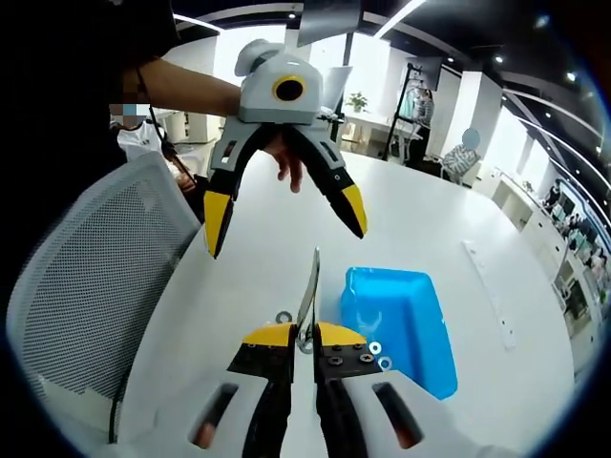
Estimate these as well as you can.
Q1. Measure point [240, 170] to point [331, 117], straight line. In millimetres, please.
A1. 730 millimetres

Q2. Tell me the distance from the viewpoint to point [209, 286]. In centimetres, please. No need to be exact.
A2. 24 centimetres

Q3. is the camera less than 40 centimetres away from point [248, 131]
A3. yes

